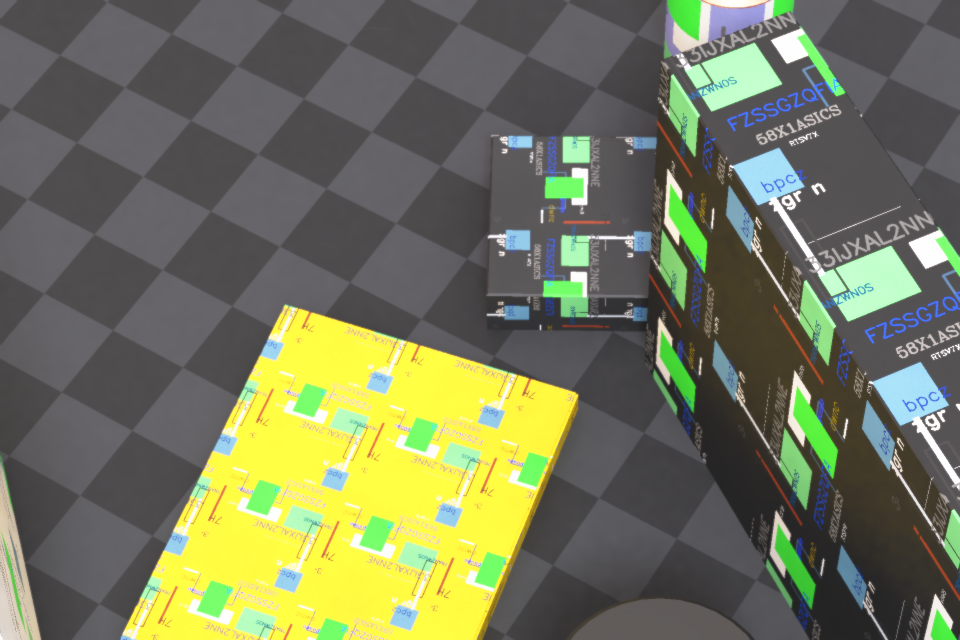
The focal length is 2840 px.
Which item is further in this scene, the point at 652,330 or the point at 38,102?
the point at 38,102

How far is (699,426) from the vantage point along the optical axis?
46.27 inches

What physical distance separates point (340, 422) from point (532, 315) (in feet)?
0.317

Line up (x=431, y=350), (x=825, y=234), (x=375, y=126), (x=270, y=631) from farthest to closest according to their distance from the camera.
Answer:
(x=375, y=126) → (x=431, y=350) → (x=270, y=631) → (x=825, y=234)

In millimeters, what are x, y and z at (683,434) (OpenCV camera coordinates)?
(86, 48, 1197)

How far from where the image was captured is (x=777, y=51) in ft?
3.433

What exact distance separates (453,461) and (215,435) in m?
0.104

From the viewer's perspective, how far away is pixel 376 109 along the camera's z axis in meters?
1.297

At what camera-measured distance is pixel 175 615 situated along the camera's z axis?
1.141 metres

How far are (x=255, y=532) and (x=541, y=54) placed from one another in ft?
0.935

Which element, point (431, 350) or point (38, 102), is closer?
point (431, 350)

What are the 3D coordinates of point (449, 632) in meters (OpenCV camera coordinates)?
(-0.012, 0.125, 1.134)

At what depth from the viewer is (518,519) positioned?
1162 millimetres

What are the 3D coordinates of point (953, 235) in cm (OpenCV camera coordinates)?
(20.9, -3.7, 125.1)

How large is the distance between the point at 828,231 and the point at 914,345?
0.180 ft

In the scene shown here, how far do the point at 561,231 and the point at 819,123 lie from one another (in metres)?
0.217

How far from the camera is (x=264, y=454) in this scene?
1182mm

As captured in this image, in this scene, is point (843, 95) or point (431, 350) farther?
point (431, 350)

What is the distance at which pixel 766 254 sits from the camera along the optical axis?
101.6cm

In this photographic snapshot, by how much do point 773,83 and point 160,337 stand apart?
0.325m

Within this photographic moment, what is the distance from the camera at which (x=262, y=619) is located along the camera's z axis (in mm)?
1139

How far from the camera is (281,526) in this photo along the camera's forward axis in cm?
116.3

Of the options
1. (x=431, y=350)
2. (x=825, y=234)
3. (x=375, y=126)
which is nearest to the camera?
(x=825, y=234)
